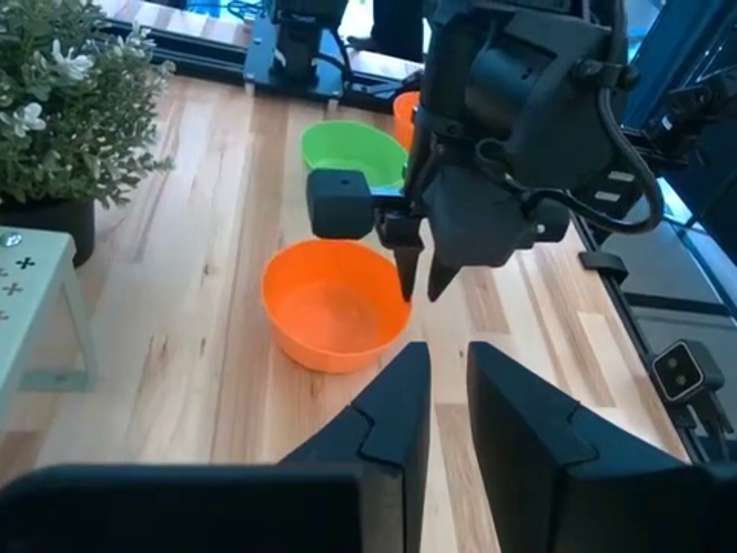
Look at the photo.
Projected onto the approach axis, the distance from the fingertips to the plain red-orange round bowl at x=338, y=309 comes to 12 inches.
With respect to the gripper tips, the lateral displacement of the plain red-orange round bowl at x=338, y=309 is 3 inches left.
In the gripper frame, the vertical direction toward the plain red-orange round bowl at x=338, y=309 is down.
